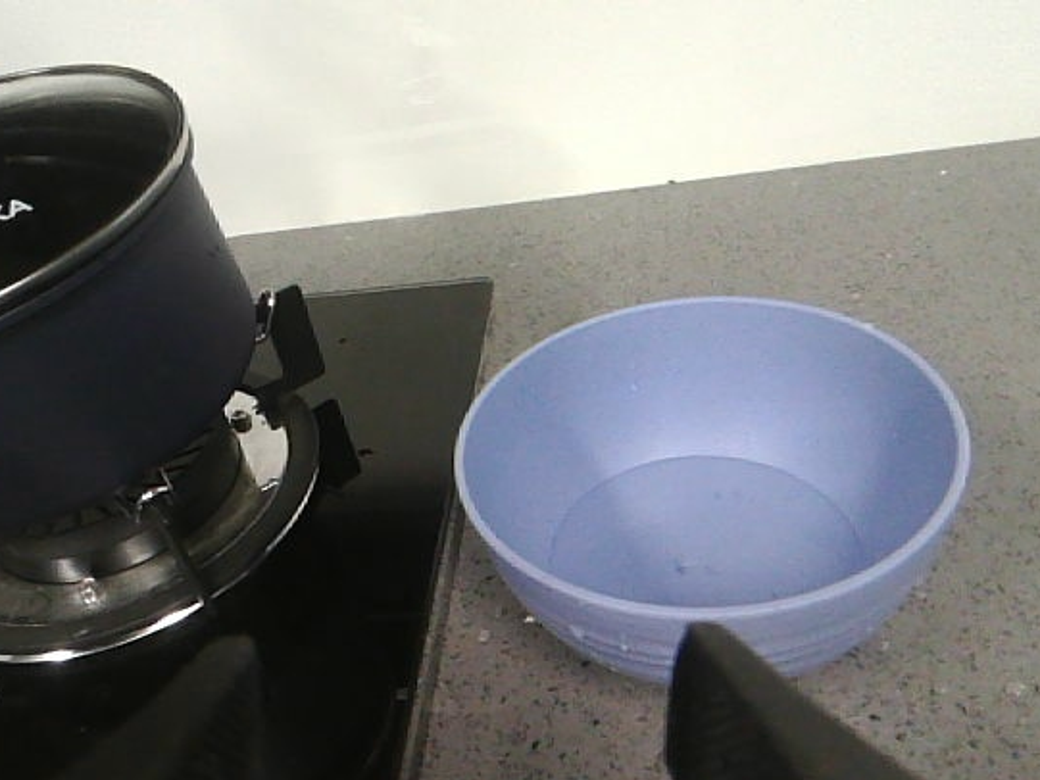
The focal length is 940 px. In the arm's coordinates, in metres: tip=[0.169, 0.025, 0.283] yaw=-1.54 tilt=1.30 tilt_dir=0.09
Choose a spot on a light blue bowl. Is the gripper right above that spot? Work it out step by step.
Light blue bowl: at (741, 462)
Spot straight below the gripper: below the picture
Error right in the picture ≈ 0.079 m
Error up in the picture ≈ 0.215 m
Picture right, in the arm's axes = (cos(yaw), sin(yaw)) = (cos(-1.54), sin(-1.54)) = (0.031, -1.000)
Picture up, in the arm's axes = (-sin(yaw), cos(yaw)) = (1.000, 0.031)
Move = error right × picture right + error up × picture up = 0.079 × (0.031, -1.000) + 0.215 × (1.000, 0.031) = (0.217, -0.072) m
Goal = tip + move = (0.169, 0.025) + (0.217, -0.072) = (0.386, -0.047) m
Length of the move = √(0.217² + (-0.072)²) = 0.229 m
Lined up (within 0.02 m)? 0.229 ≥ 0.02, so no
